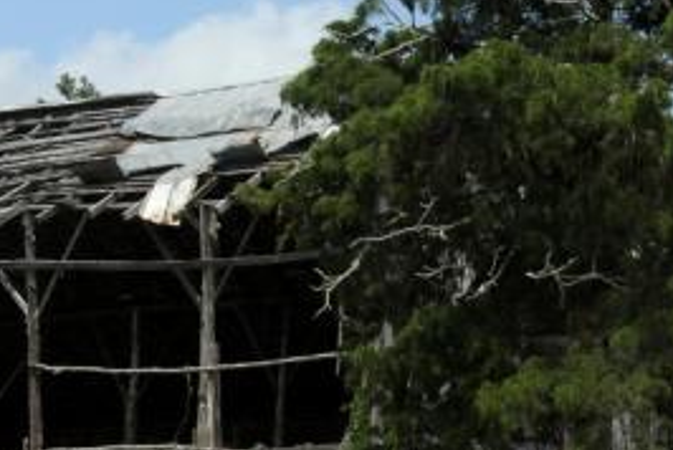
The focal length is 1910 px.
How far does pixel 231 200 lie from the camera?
22.8 metres

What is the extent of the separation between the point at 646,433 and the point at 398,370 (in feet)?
7.16

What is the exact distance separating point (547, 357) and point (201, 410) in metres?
8.70

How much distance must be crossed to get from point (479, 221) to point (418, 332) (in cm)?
98

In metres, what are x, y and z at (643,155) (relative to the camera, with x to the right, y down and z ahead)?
(2.22, -0.50, 14.07)

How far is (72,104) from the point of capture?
92.2ft

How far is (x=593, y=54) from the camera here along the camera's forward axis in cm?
1470

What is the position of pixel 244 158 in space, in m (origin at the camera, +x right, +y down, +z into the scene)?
(-1.11, -0.81, 22.92)

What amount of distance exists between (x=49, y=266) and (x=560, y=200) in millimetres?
10051

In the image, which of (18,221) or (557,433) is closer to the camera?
(557,433)

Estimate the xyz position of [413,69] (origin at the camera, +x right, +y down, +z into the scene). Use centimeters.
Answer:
(62, -125, 1543)

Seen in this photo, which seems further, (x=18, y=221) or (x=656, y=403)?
(x=18, y=221)

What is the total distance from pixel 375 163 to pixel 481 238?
1.18 meters

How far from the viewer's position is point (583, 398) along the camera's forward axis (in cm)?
1367

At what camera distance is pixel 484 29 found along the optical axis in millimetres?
15450

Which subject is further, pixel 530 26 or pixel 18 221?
pixel 18 221

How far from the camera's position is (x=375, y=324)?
52.6ft

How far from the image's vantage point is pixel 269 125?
24.4 meters

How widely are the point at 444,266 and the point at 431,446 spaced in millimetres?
1431

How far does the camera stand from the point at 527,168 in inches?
575

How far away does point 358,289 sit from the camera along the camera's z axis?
51.8ft
